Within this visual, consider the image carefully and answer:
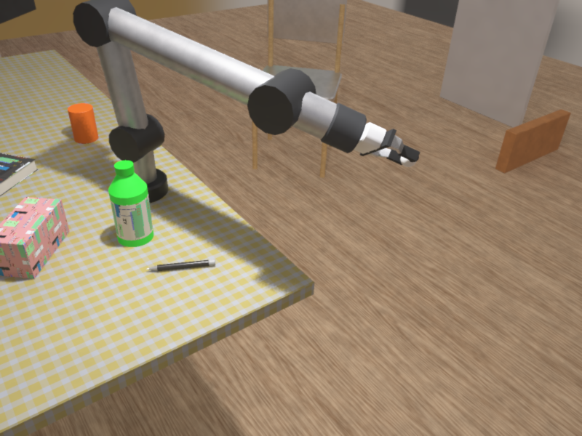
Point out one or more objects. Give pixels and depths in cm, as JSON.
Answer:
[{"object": "box", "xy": [31, 236], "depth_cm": 82.3}, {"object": "cylinder", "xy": [83, 123], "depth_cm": 119.9}]

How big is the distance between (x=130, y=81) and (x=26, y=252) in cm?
33.6

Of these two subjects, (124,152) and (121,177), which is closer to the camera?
(121,177)

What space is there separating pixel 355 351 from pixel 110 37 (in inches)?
54.75

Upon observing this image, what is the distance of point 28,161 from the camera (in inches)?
43.31

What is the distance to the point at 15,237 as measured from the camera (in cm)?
81.5

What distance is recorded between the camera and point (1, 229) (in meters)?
0.832

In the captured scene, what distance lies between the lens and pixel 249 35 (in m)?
5.069

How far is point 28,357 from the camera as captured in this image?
0.714 meters

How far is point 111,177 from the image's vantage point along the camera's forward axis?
3.630 feet

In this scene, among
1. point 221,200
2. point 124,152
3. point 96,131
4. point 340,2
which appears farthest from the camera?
point 340,2

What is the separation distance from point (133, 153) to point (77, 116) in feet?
1.034

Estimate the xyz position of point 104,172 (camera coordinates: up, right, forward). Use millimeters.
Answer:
(97, -397, 1123)

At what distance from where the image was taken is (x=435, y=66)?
4.502m

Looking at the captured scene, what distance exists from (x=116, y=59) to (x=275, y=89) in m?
0.360

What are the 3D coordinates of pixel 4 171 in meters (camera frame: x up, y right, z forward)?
(0.095, -0.579, 1.065)

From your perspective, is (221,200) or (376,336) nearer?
(221,200)

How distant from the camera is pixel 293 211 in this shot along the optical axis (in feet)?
8.568
